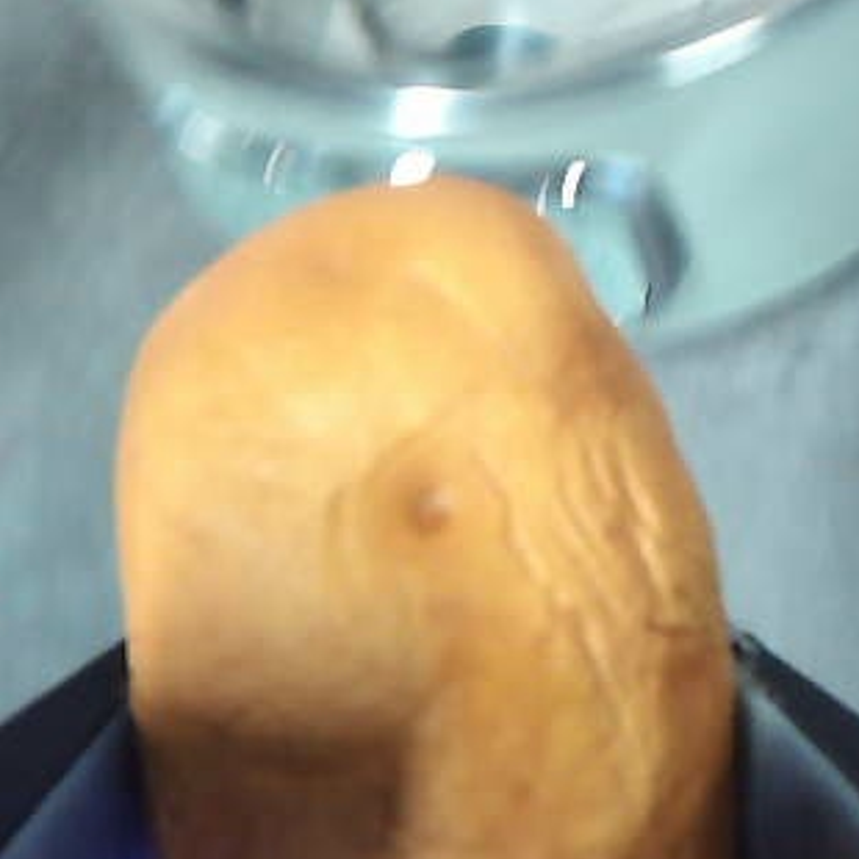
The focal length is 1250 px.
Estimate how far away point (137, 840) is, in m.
0.11
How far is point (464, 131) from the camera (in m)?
0.24
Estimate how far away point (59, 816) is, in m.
0.09
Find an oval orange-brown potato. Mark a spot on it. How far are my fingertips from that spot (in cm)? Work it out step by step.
Where the fingertips would meet: at (461, 652), depth ≈ 13.4 cm
Oval orange-brown potato: at (430, 658), depth ≈ 9.3 cm
Ahead = object depth − fingertip depth = 9.3 − 13.4 = -4.1 cm
Right of the fingertips ≈ -0.2 cm
Down from the fingertips ≈ -0.7 cm
Distance = √(ahead² + right² + down²) = √((-4.1)² + (-0.2)² + (-0.7)²) = 4.2 cm
